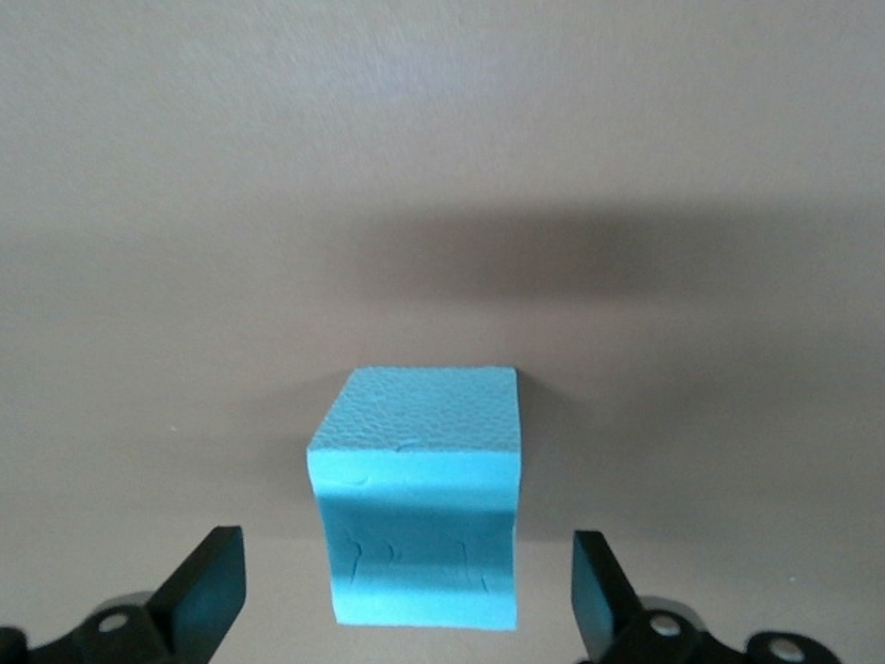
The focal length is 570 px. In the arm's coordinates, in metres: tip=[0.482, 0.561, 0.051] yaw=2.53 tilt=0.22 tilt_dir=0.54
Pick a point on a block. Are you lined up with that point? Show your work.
Block: at (415, 449)
Spot straight below the gripper: (415, 534)
Error right in the picture ~ 0.001 m
Error up in the picture ~ 0.028 m
Picture right, in the arm's axes = (cos(yaw), sin(yaw)) = (cos(2.53), sin(2.53)) = (-0.819, 0.574)
Picture up, in the arm's axes = (-sin(yaw), cos(yaw)) = (-0.574, -0.819)
Move = error right * picture right + error up * picture up = 0.001 * (-0.819, 0.574) + 0.028 * (-0.574, -0.819) = (-0.017, -0.022) m
Goal = tip + move = (0.482, 0.561) + (-0.017, -0.022) = (0.465, 0.539) m
Length of the move = sqrt((-0.017)**2 + (-0.022)**2) = 0.028 m
Lined up (within 0.02 m)? 0.028 >= 0.02, so no
